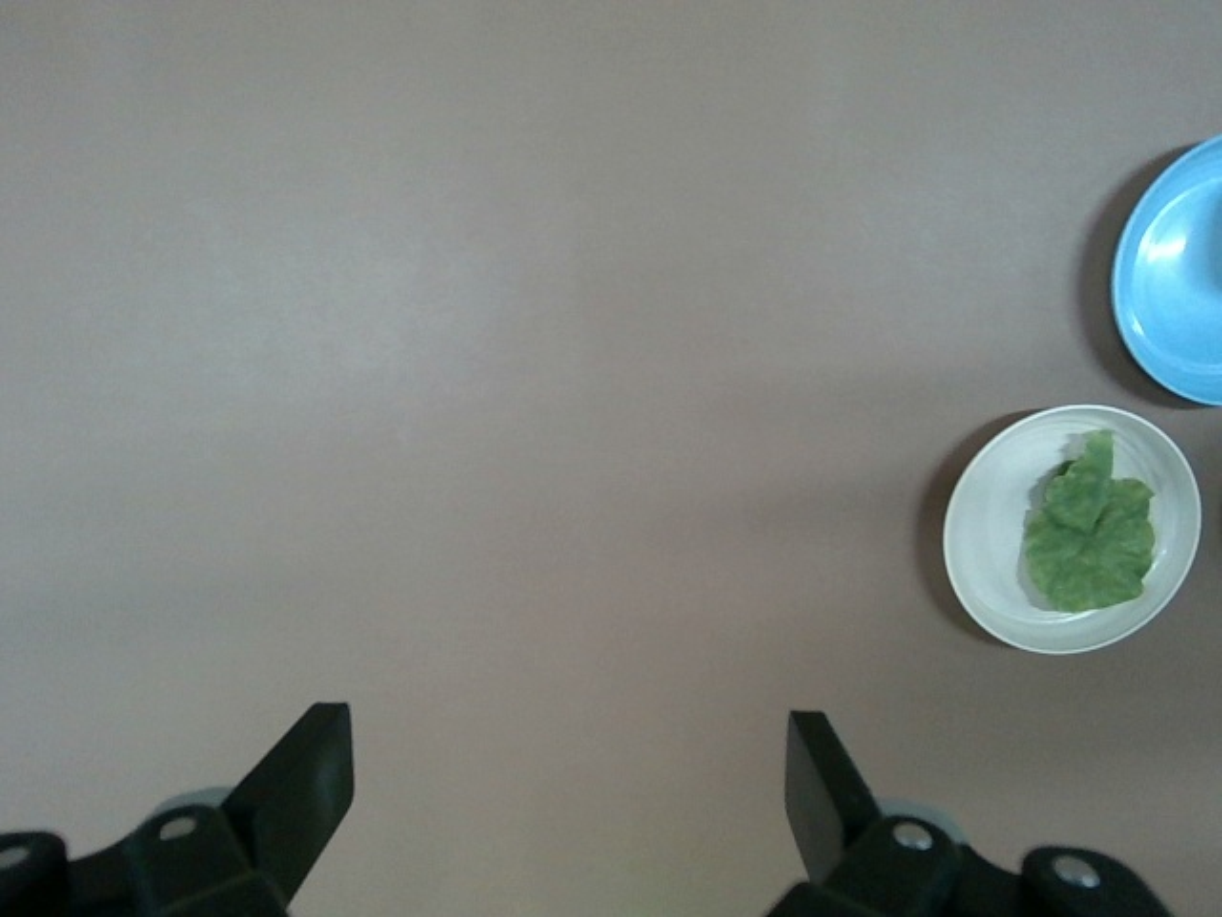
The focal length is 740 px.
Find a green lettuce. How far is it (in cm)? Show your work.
Position in the image: (1089, 543)
Edges: (1089, 434), (1089, 608)
Apparent span = 608 - 434 = 174 px
Actual span ≈ 14.1 cm
Depth = focal length · actual span / apparent span = 740 · 14.1 / 174 = 60.0 cm
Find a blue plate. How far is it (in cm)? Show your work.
Position in the image: (1169, 253)
Edges: (1167, 169), (1167, 386)
Apparent span = 386 - 169 = 217 px
Actual span ≈ 15.6 cm
Depth = focal length · actual span / apparent span = 740 · 15.6 / 217 = 53.2 cm
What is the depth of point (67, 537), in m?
0.59
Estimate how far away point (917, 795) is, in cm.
63.2
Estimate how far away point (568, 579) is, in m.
0.60
